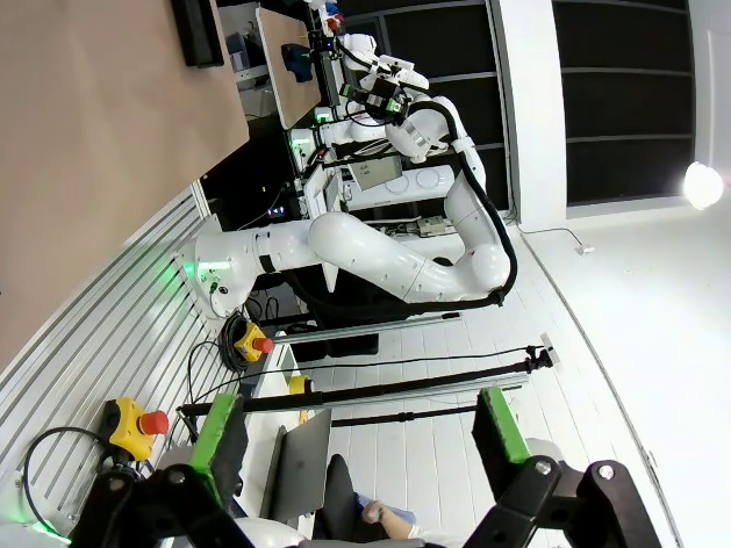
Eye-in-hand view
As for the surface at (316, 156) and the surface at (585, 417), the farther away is the surface at (585, 417).
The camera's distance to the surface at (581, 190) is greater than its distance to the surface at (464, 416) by 2.27 meters.
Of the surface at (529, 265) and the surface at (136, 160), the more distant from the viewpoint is the surface at (529, 265).
